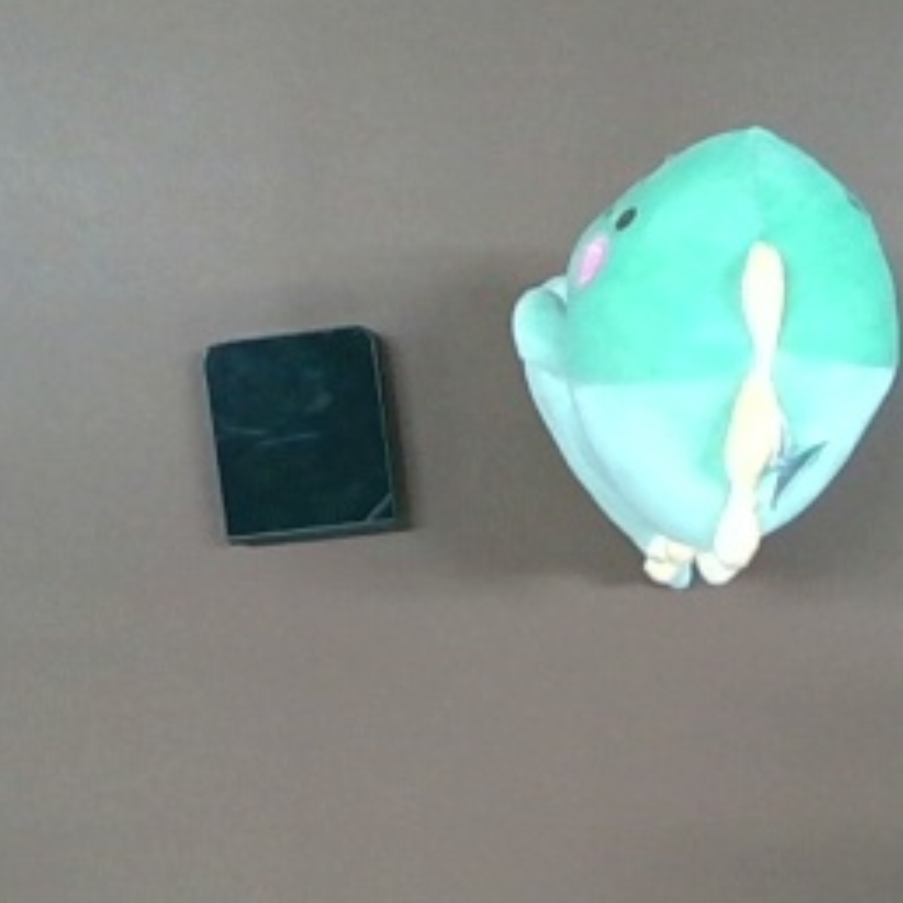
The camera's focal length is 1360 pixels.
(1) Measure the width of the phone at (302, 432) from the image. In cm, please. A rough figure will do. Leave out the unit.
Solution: 8
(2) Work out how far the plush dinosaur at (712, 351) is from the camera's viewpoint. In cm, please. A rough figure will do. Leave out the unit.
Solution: 39
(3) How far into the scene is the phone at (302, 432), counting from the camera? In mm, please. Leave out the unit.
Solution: 560
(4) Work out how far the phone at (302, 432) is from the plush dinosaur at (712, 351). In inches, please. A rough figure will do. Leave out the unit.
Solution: 9
